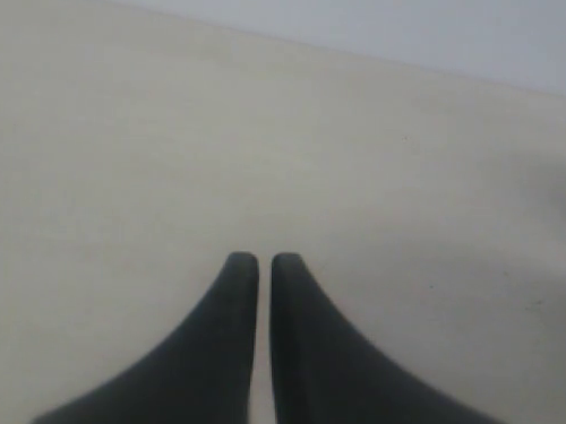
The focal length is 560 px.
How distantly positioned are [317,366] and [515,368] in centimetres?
32.7

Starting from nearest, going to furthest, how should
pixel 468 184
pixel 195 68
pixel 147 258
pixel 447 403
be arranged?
1. pixel 447 403
2. pixel 147 258
3. pixel 468 184
4. pixel 195 68

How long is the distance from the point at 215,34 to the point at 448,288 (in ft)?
1.341

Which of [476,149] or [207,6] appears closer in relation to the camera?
[476,149]

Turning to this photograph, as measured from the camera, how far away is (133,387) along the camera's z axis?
2.64 inches

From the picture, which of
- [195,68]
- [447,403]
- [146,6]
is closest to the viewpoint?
[447,403]

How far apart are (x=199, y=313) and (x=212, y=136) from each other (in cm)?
40.7

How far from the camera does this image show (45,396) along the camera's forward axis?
0.287 meters

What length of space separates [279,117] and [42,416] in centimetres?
33.4

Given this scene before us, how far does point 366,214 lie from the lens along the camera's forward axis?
44.3 cm

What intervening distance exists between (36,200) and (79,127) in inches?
3.75

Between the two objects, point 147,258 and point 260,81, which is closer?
point 147,258

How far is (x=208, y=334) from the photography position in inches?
3.26

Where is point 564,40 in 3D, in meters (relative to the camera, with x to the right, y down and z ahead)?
(0.327, -0.201, 0.646)

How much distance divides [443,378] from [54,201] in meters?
0.277

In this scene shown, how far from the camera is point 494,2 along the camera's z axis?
623 mm

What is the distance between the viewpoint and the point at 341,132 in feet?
1.740

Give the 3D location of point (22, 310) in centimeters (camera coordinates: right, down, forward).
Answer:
(-14.7, 5.5, 31.9)

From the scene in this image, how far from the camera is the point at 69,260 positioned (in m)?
0.351

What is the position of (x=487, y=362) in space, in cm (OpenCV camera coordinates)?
(12.6, 9.2, 35.9)

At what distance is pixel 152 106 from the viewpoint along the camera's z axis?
1.641 feet

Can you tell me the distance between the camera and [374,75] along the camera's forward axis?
640mm

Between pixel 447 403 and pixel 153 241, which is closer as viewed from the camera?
pixel 447 403
